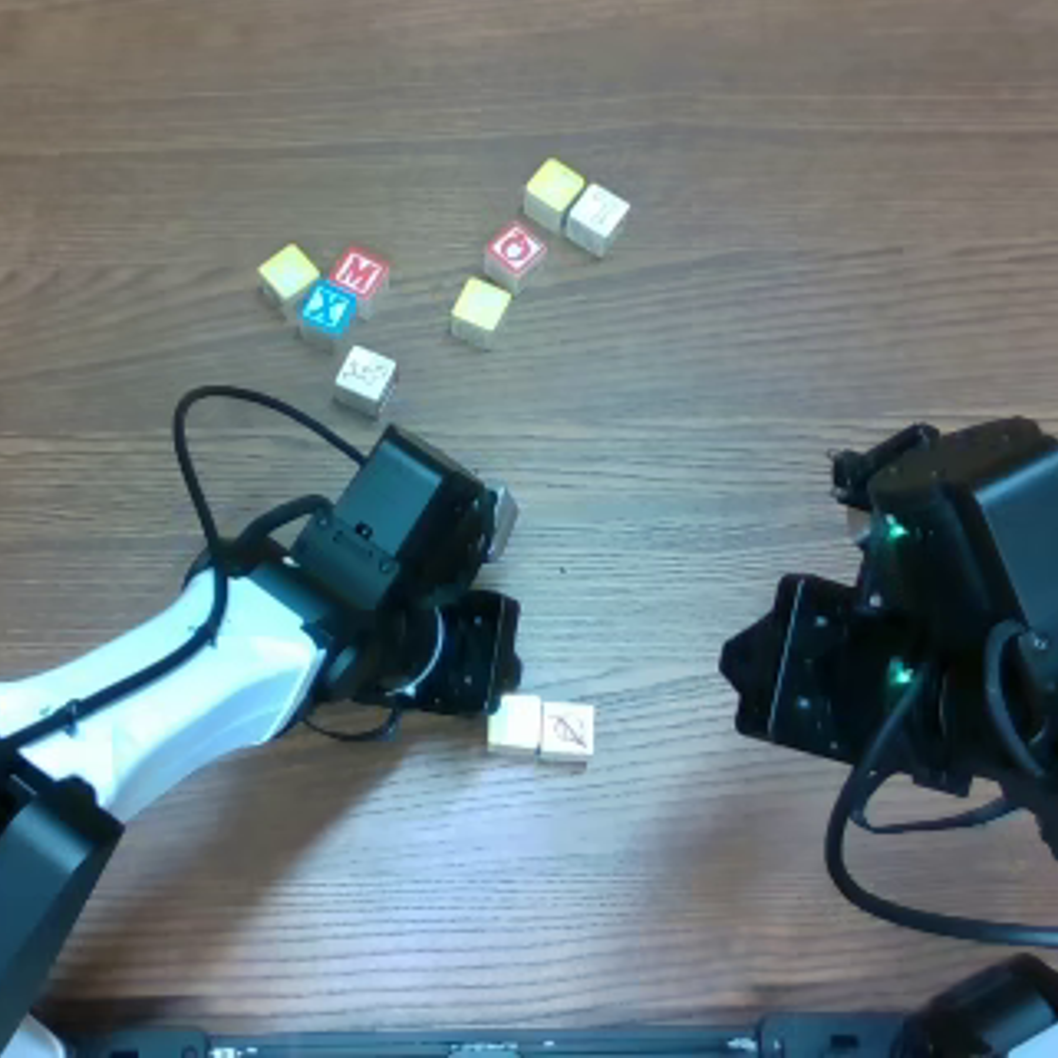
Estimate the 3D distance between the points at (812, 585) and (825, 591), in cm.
0.7
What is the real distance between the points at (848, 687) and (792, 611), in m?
0.035
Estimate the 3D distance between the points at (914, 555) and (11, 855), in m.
0.303
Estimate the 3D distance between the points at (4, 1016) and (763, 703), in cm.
29.6
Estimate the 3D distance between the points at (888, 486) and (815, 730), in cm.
12.5
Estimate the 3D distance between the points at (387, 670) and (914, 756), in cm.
27.7
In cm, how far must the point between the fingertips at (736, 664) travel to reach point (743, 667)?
1.5
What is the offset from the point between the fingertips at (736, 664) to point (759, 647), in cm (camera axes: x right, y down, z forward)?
0.3, -1.1, -2.8
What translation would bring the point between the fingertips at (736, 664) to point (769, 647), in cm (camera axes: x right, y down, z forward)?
0.7, -1.1, -2.9
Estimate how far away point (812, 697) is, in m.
0.577
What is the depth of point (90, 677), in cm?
52.5
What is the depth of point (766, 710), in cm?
57.4
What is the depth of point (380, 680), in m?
0.756
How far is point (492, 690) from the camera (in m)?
0.775
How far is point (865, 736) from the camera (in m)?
0.569
